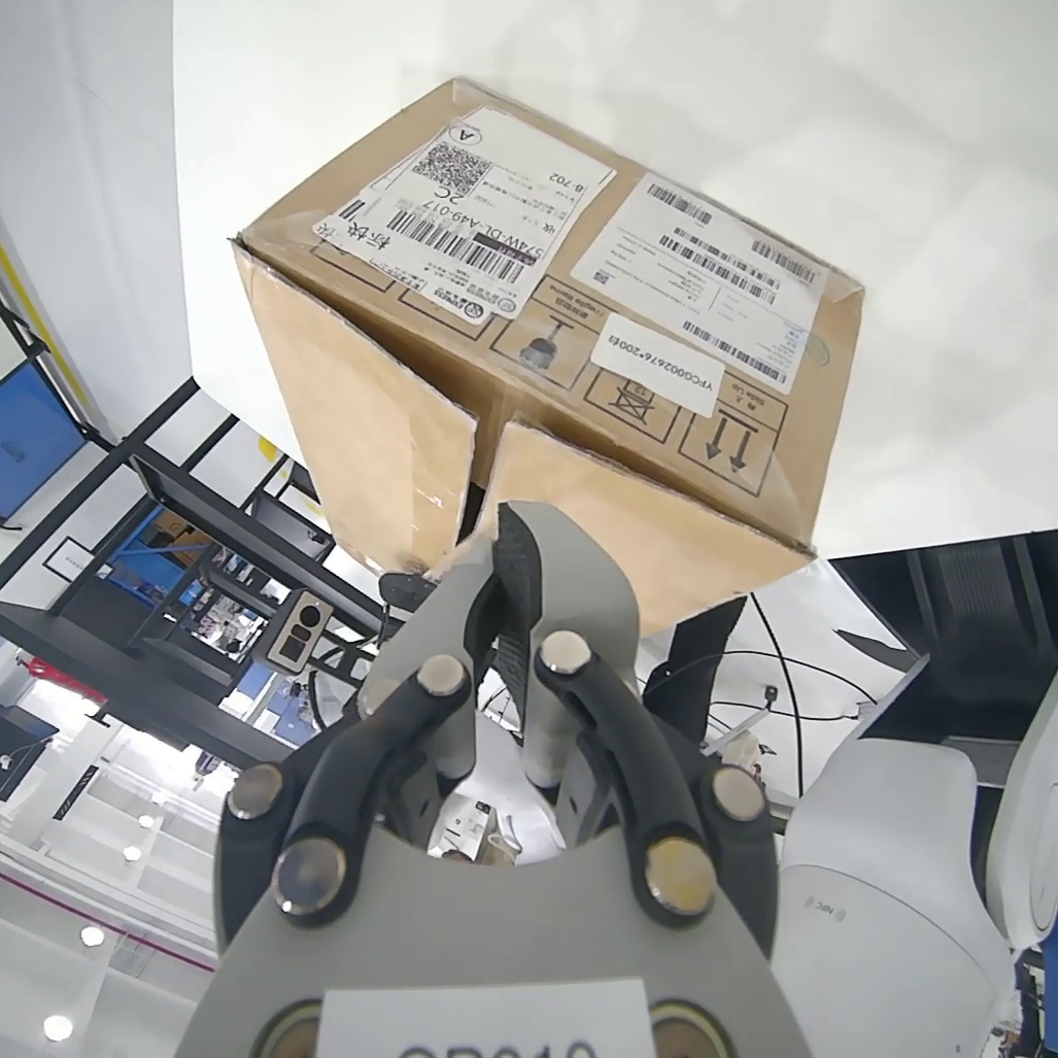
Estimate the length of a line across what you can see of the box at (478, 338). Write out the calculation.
Real size ≈ 23.9 cm
Opposite edges: (244, 284), (838, 421)
Size in pixels = √((838 - 244)² + (421 - 284)²) = 610 px
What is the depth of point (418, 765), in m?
0.077
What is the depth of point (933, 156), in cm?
18.3
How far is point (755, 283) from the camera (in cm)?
21.1
